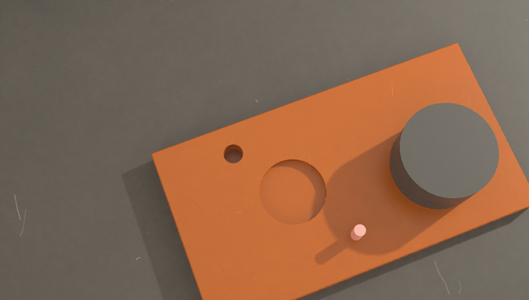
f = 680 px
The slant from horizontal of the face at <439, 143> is 0 degrees.
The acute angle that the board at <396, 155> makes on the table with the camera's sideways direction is 21 degrees.
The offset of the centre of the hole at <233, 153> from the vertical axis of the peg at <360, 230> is 6.7 centimetres.
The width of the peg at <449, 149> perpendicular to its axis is 4.2 centimetres.
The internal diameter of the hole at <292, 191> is 3.0 centimetres.
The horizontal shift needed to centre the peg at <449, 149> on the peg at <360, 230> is 5.0 centimetres.
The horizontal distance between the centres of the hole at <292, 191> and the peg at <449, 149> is 6.7 centimetres.
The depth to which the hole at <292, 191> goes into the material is 0.3 centimetres.
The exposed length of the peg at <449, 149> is 2.4 centimetres.
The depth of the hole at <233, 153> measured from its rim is 0.8 centimetres.
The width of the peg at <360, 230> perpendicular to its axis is 0.5 centimetres.
